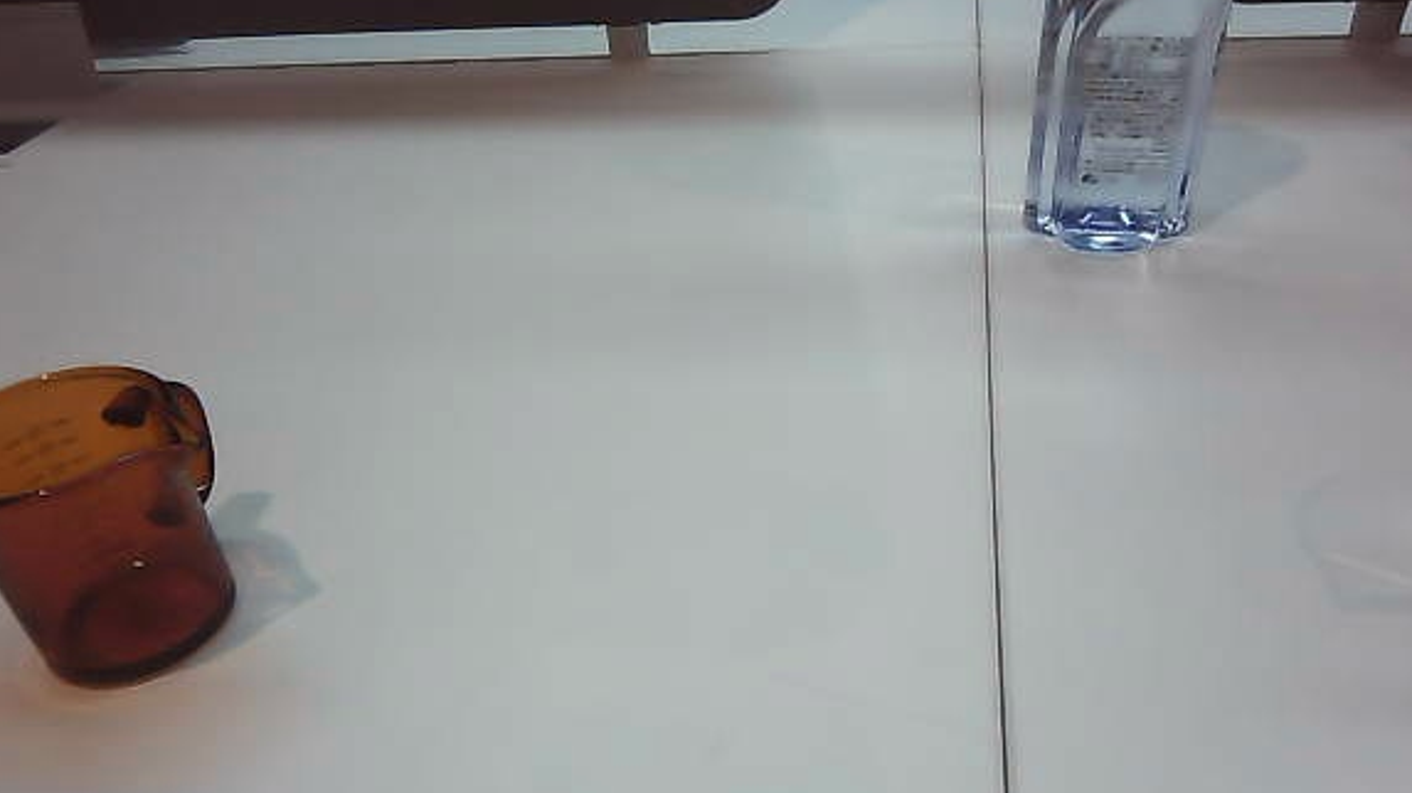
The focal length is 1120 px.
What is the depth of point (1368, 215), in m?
0.43
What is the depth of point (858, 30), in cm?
66.4
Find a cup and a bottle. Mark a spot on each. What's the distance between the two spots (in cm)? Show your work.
Cup: at (124, 565), depth ~ 27.2 cm
Bottle: at (1137, 6), depth ~ 36.9 cm
Gap across the image ~ 33.4 cm
Depth gap = 36.9 - 27.2 = 9.7 cm
Distance = sqrt(gap across the image**2 + depth gap**2) = sqrt(33.4**2 + 9.7**2) = 34.8 cm
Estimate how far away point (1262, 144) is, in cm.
49.4
